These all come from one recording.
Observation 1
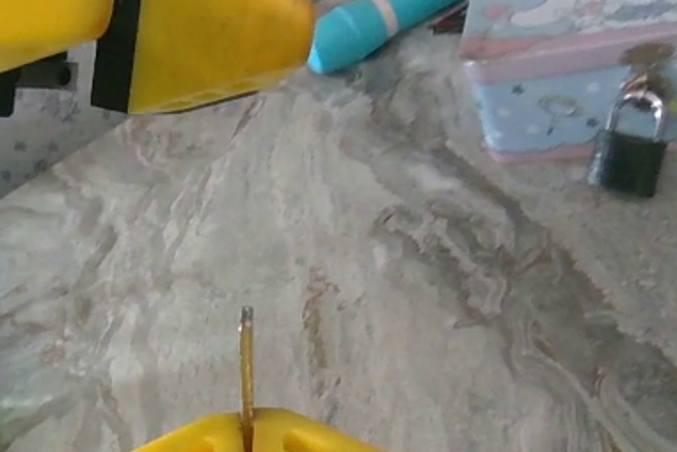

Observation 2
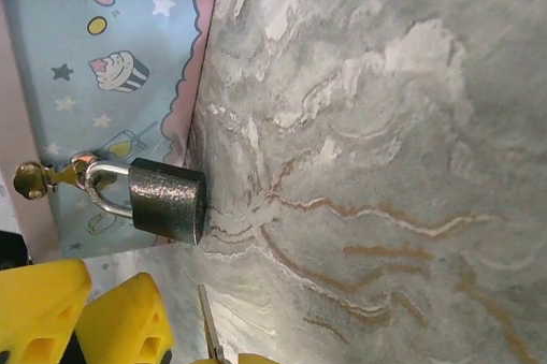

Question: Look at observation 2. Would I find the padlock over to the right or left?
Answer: Left.

